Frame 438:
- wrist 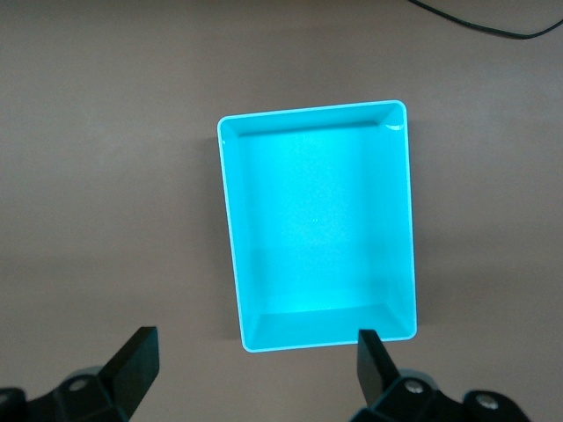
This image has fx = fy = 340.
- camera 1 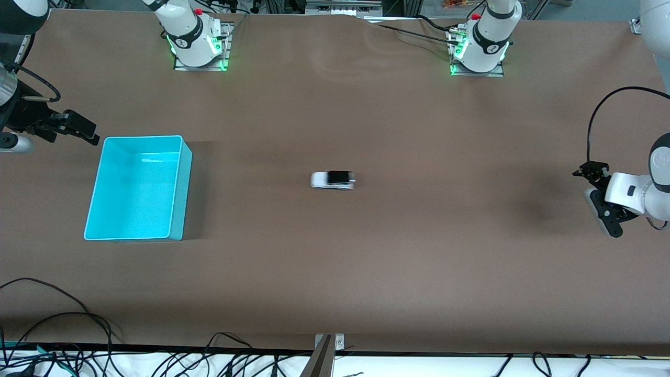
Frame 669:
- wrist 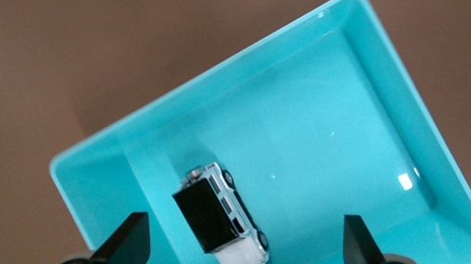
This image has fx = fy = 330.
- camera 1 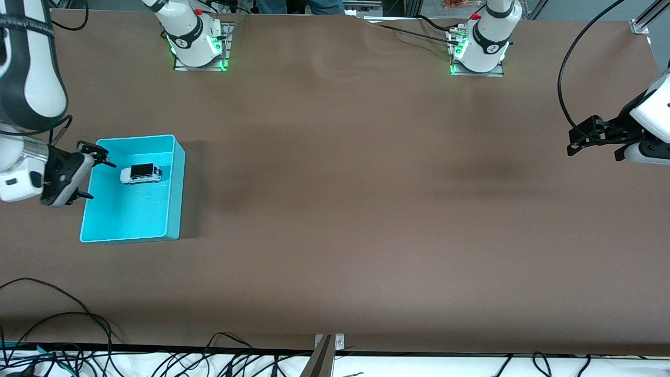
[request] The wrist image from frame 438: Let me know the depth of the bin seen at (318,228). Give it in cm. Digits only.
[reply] 49.7
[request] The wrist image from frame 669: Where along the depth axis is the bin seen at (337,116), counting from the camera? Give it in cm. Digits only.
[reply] 33.2
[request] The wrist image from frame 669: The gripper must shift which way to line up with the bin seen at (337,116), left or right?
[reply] right
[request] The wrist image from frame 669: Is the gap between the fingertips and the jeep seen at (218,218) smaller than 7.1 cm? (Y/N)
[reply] N.
